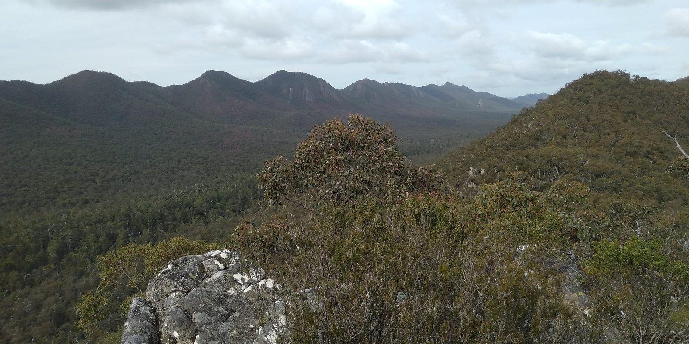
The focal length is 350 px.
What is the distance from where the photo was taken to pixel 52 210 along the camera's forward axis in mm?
57750

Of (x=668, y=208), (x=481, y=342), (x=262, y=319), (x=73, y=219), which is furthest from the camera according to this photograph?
(x=73, y=219)

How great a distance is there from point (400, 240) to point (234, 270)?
3.85 metres

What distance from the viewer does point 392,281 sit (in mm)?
3289

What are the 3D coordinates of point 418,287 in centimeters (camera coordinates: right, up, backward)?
(76, -118, -358)

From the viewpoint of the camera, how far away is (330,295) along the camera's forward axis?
324cm

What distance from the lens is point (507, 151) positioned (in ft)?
139

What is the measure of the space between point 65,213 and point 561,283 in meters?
71.0

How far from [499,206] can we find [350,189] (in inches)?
129

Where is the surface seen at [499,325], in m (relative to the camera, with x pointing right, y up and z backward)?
(1.31, -1.30, -2.98)

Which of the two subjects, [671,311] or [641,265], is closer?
[671,311]

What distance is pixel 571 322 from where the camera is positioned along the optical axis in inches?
122

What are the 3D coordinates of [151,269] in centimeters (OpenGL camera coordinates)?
(-798, -405, -1454)

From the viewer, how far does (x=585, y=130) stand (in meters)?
42.7

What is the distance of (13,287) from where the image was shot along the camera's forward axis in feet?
134

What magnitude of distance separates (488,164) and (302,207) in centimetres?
3451

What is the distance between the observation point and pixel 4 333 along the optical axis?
34688 mm

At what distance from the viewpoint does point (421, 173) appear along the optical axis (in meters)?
8.39

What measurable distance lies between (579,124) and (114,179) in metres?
88.5

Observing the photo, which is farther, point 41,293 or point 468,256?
point 41,293

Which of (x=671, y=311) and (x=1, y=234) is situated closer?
(x=671, y=311)

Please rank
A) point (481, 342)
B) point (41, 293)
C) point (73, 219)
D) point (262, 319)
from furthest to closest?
1. point (73, 219)
2. point (41, 293)
3. point (262, 319)
4. point (481, 342)

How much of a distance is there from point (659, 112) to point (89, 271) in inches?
2857
